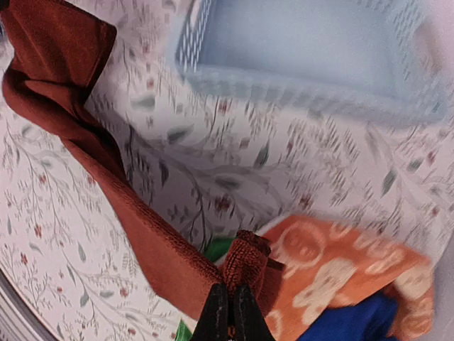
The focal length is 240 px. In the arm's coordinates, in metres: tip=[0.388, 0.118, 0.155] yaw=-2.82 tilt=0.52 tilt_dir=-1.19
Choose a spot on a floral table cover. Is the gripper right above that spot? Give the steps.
Floral table cover: pixel (220, 165)
Spot straight below the gripper: (235, 230)
Offset right in the picture ≈ -0.015 m
Offset up in the picture ≈ 0.070 m
Picture right, in the arm's axes = (cos(yaw), sin(yaw)) = (cos(-2.82), sin(-2.82)) = (-0.949, -0.316)
Picture up, in the arm's axes = (-sin(yaw), cos(yaw)) = (0.316, -0.949)
Move = offset right × picture right + offset up × picture up = -0.015 × (-0.949, -0.316) + 0.070 × (0.316, -0.949) = (0.036, -0.062) m
Goal = tip + move = (0.388, 0.118) + (0.036, -0.062) = (0.424, 0.056) m
Distance to move = √(0.036² + (-0.062)²) = 0.072 m
Lined up (within 0.02 m)? 0.072 ≥ 0.02, so no
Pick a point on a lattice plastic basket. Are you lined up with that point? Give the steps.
Lattice plastic basket: pixel (357, 58)
Spot straight below the gripper: (235, 230)
Offset right in the picture ≈ 0.168 m
Offset up in the picture ≈ 0.209 m
Picture right, in the arm's axes = (cos(yaw), sin(yaw)) = (cos(-2.82), sin(-2.82)) = (-0.949, -0.316)
Picture up, in the arm's axes = (-sin(yaw), cos(yaw)) = (0.316, -0.949)
Move = offset right × picture right + offset up × picture up = 0.168 × (-0.949, -0.316) + 0.209 × (0.316, -0.949) = (-0.093, -0.251) m
Goal = tip + move = (0.388, 0.118) + (-0.093, -0.251) = (0.295, -0.133) m
Distance to move = √((-0.093)² + (-0.251)²) = 0.268 m
Lined up (within 0.02 m)? 0.268 ≥ 0.02, so no
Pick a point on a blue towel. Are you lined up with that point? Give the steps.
Blue towel: pixel (366, 321)
Spot straight below the gripper: (235, 230)
Offset right in the picture ≈ 0.125 m
Offset up in the picture ≈ -0.087 m
Picture right, in the arm's axes = (cos(yaw), sin(yaw)) = (cos(-2.82), sin(-2.82)) = (-0.949, -0.316)
Picture up, in the arm's axes = (-sin(yaw), cos(yaw)) = (0.316, -0.949)
Move = offset right × picture right + offset up × picture up = 0.125 × (-0.949, -0.316) + (-0.087) × (0.316, -0.949) = (-0.146, 0.043) m
Goal = tip + move = (0.388, 0.118) + (-0.146, 0.043) = (0.242, 0.161) m
Distance to move = √((-0.146)² + 0.043²) = 0.152 m
Lined up (within 0.02 m)? 0.152 ≥ 0.02, so no
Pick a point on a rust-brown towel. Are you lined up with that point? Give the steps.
Rust-brown towel: pixel (62, 44)
Spot straight below the gripper: (235, 230)
Offset right in the picture ≈ -0.201 m
Offset up in the picture ≈ 0.214 m
Picture right, in the arm's axes = (cos(yaw), sin(yaw)) = (cos(-2.82), sin(-2.82)) = (-0.949, -0.316)
Picture up, in the arm's axes = (-sin(yaw), cos(yaw)) = (0.316, -0.949)
Move = offset right × picture right + offset up × picture up = -0.201 × (-0.949, -0.316) + 0.214 × (0.316, -0.949) = (0.258, -0.140) m
Goal = tip + move = (0.388, 0.118) + (0.258, -0.140) = (0.646, -0.022) m
Distance to move = √(0.258² + (-0.140)²) = 0.294 m
Lined up (within 0.02 m)? 0.294 ≥ 0.02, so no
